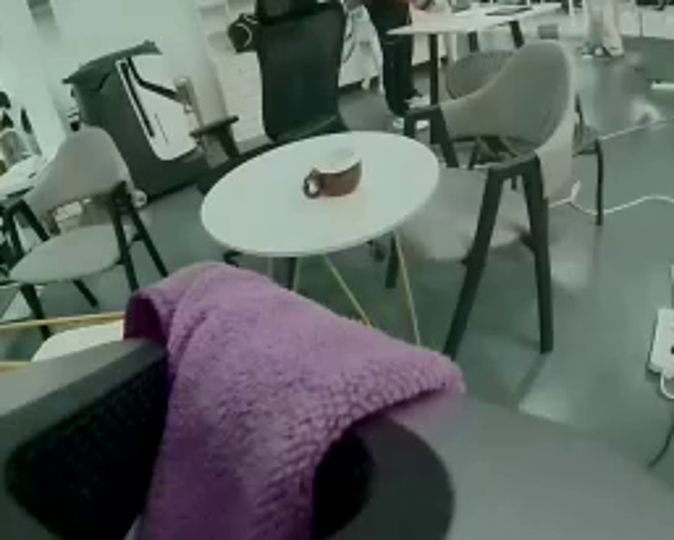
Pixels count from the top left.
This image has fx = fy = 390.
**Question:** Say the depth of the purple cloth @ x=245, y=449. [centimeters] Number only. Not visible? Then just say "N/A".
**Answer:** 8.5

**Question:** In this image, which is closer: pixel x=27, y=66 or pixel x=205, y=481?
**Answer:** pixel x=205, y=481

**Question:** Pixel x=289, y=14 to pixel x=352, y=155, how far? [centimeters] Number only.
**Answer:** 113.8

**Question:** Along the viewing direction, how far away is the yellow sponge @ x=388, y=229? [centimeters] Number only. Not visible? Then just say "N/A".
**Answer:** N/A

